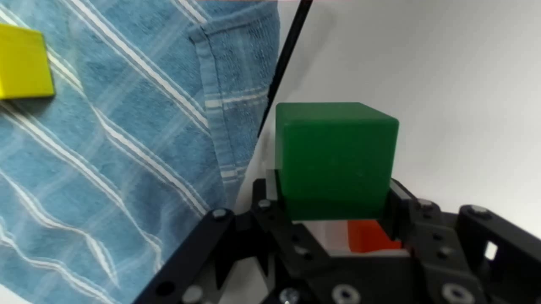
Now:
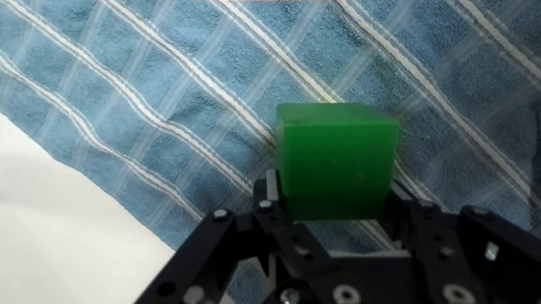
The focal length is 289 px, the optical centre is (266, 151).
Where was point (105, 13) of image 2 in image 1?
out of view
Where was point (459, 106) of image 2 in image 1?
[129, 36]
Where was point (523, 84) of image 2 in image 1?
[178, 16]
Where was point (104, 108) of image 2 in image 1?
out of view
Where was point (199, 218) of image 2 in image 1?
out of view
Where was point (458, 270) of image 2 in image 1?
on the gripper
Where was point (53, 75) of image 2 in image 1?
out of view
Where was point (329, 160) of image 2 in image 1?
moved
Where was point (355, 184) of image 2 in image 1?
moved
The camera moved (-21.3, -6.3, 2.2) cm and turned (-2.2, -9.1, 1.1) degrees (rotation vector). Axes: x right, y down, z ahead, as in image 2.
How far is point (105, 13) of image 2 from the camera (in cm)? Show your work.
Match in image 1: out of view, so can't triangulate
Depth ≈ 24.7 cm
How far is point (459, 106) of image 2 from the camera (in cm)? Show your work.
Match in image 1: (129, 36)
Lens distortion: small
Corrected for the turn = (129, 36) rotated by (2.2, 9.1, -1.1) degrees = (178, 32)
Parallax in x = 178 - 459 = -281 px
Pixels from centre = 178 - 266 = -88 px
Depth = (focal length * move right - pixels from centre * move ahead) / parallax = (289 * (-21.3) - (-88) * 2.2) / (-281) = (-6155.7 - (-193.6)) / (-281) = -5962.1 / (-281) = 21.2 cm
